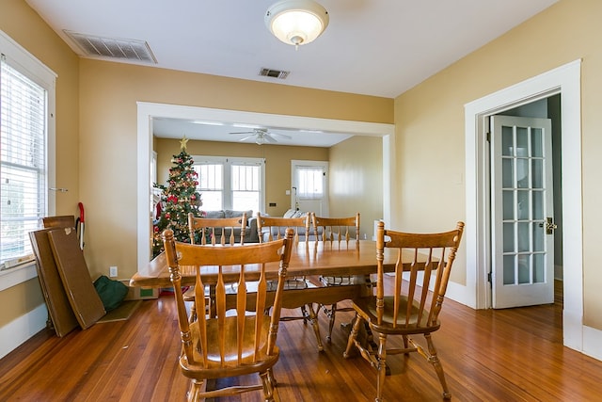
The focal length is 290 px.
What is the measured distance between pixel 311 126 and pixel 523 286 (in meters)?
2.99

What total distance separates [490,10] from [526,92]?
740 mm

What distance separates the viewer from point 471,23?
2.50 metres

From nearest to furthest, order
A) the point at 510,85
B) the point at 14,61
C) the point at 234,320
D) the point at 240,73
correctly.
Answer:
1. the point at 234,320
2. the point at 14,61
3. the point at 510,85
4. the point at 240,73

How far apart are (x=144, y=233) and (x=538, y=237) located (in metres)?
4.29

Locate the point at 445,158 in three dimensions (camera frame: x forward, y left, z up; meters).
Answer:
(3.38, -1.68, 0.49)

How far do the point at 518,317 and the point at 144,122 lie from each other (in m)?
4.34

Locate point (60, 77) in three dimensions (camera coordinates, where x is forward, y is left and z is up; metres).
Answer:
(2.78, 2.29, 1.17)

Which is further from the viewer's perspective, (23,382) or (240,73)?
(240,73)

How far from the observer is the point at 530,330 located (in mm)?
2488

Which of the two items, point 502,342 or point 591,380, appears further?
point 502,342

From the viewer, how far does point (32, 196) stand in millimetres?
2412

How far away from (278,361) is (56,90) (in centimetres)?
309

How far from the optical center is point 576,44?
2164 mm

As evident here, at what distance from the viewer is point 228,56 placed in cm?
306

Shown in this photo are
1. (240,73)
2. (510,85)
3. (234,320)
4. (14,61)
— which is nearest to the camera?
(234,320)

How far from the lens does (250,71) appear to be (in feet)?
11.1

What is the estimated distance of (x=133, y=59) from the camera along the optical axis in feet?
10.3

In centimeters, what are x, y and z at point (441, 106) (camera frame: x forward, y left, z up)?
(342, -165, 110)

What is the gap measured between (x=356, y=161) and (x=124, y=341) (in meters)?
5.31

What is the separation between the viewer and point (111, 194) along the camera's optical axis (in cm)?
320

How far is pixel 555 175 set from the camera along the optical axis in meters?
4.01

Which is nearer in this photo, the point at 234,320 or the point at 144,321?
the point at 234,320
